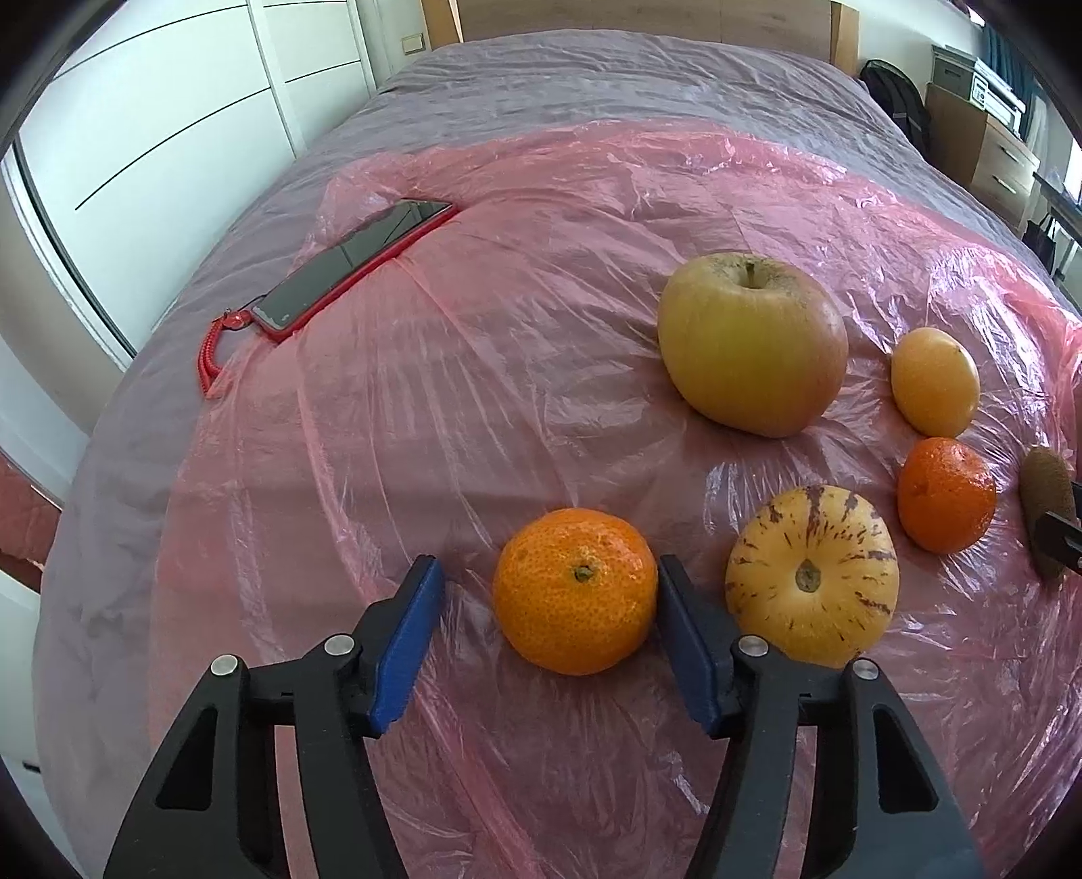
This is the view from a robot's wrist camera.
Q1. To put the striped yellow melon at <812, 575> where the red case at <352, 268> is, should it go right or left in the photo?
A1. left

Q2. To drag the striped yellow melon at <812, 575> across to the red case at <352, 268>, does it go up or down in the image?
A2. up

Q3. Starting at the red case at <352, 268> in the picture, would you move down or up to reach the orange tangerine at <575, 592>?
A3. down

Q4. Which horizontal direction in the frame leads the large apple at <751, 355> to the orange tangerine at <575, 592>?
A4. left

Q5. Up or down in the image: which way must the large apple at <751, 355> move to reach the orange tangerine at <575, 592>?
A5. down

